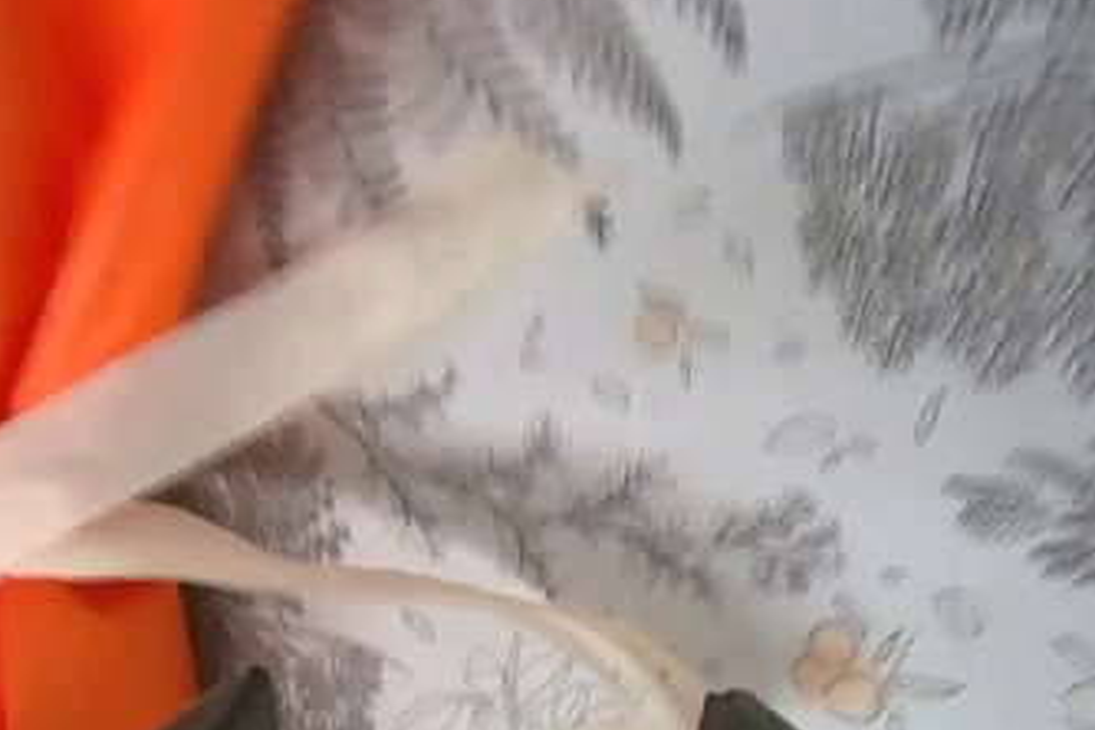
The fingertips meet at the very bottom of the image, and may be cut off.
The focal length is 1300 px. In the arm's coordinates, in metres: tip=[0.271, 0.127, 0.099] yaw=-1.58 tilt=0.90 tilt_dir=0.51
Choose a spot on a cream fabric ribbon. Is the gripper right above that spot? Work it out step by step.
Cream fabric ribbon: pixel (44, 494)
Going straight down, the gripper lands at: (765, 608)
Error right in the picture ≈ -0.130 m
Error up in the picture ≈ 0.017 m
Picture right, in the arm's axes = (cos(yaw), sin(yaw)) = (cos(-1.58), sin(-1.58)) = (-0.009, -1.000)
Picture up, in the arm's axes = (-sin(yaw), cos(yaw)) = (1.000, -0.009)
Move = error right · picture right + error up · picture up = -0.130 · (-0.009, -1.000) + 0.017 · (1.000, -0.009) = (0.018, 0.130) m
Goal = tip + move = (0.271, 0.127) + (0.018, 0.130) = (0.289, 0.257) m
Length of the move = √(0.018² + 0.130²) = 0.131 m
Lined up (within 0.02 m)? 0.131 ≥ 0.02, so no
